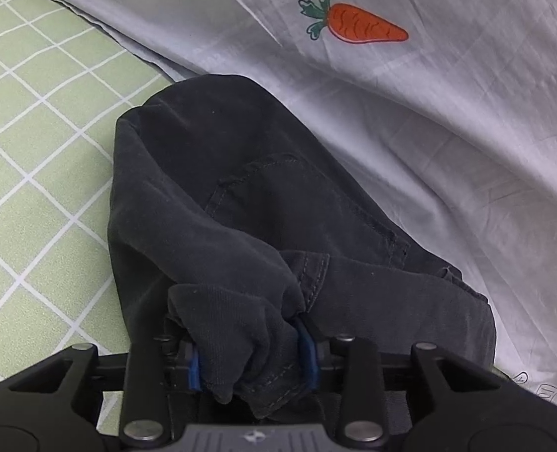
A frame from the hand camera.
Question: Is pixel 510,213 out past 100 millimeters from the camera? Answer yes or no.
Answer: Yes

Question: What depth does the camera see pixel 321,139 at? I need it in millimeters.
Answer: 294 millimeters

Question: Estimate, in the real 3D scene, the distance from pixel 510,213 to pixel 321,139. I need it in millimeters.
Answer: 181 millimeters

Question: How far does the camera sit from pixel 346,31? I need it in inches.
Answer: 8.9 inches

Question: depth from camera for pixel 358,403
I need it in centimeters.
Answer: 6.9 centimeters

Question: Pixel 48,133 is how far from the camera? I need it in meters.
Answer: 0.196 meters

